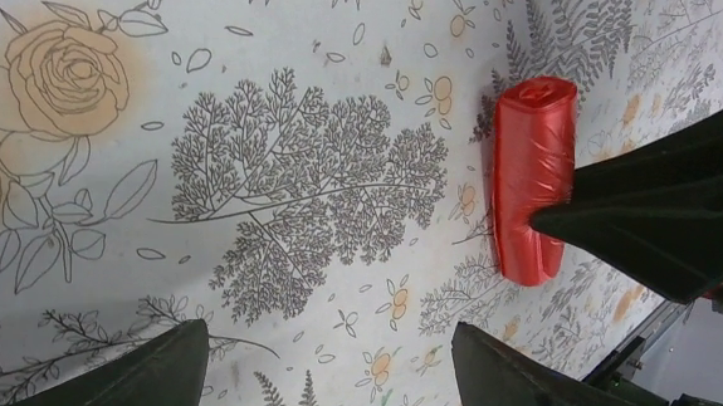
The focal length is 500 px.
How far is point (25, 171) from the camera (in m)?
0.118
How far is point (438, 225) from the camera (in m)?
0.238
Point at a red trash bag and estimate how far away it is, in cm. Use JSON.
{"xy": [536, 112], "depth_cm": 21.0}
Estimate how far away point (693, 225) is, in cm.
20.9
